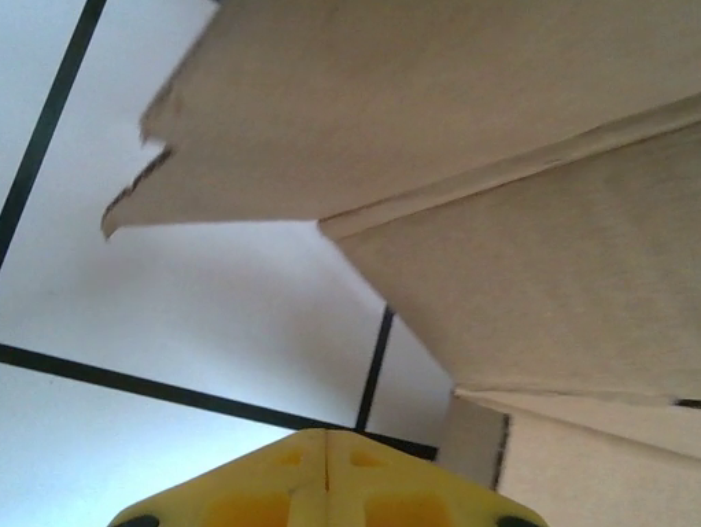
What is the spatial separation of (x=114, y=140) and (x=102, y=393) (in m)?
0.059

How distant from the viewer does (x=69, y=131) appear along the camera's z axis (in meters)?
0.119

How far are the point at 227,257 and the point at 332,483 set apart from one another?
7.7cm

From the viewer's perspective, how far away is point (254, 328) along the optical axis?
13.8 centimetres

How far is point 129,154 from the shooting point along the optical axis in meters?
0.126

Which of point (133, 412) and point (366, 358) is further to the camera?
point (366, 358)

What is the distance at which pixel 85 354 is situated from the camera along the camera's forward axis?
119mm

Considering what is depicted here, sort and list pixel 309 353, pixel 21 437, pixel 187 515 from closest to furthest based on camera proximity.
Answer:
pixel 187 515 < pixel 21 437 < pixel 309 353

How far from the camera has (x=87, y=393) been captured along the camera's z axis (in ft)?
0.388

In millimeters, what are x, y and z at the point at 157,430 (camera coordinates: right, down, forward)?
(-46, 39, 125)

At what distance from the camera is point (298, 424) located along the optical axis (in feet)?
0.468

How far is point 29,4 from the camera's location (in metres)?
0.117

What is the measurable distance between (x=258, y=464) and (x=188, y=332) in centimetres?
6.1

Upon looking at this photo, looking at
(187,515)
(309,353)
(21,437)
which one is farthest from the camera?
(309,353)

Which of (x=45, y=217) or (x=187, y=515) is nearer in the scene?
(x=187, y=515)

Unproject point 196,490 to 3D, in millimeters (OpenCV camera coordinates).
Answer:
(-20, 30, 69)

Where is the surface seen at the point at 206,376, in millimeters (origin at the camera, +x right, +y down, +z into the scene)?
(-36, 28, 132)

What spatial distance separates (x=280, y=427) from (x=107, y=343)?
0.049 metres

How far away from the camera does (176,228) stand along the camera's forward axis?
0.130 m

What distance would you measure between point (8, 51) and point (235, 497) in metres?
0.108

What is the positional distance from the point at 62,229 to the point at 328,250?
6.7 centimetres

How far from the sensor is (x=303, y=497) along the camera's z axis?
0.225ft

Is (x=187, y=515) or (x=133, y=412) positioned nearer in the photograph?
(x=187, y=515)
